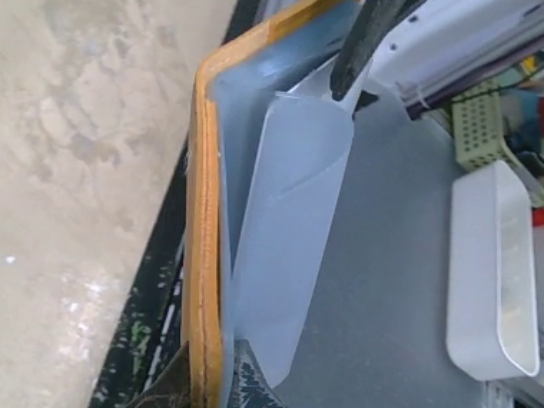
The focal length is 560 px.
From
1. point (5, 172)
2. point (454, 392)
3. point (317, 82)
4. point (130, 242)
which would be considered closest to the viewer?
point (317, 82)

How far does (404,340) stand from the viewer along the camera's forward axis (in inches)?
27.25

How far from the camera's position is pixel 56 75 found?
0.490m

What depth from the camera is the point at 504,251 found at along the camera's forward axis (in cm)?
84.7

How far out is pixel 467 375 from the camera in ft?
2.508

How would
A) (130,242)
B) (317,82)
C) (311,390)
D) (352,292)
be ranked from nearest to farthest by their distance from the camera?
(317,82)
(130,242)
(311,390)
(352,292)

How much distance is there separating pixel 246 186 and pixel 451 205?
82.7 centimetres

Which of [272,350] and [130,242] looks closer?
[272,350]

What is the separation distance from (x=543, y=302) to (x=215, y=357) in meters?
2.963

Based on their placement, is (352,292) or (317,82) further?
(352,292)

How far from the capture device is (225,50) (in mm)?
129

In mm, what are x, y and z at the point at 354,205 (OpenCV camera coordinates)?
(105, 3, 720)

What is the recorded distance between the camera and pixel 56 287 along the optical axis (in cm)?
41.8

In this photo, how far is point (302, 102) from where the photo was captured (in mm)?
136

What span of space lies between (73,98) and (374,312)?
412 mm

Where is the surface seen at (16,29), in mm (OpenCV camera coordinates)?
(-218, -148, 480)

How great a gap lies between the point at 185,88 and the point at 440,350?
1.549 feet

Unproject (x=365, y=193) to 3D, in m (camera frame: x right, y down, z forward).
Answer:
(0.124, -0.012, 0.749)

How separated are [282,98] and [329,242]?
534 millimetres

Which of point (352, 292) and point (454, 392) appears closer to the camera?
point (352, 292)

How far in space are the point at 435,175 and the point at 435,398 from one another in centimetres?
36.5

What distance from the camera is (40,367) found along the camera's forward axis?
0.386 meters

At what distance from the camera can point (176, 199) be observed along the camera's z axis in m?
0.535
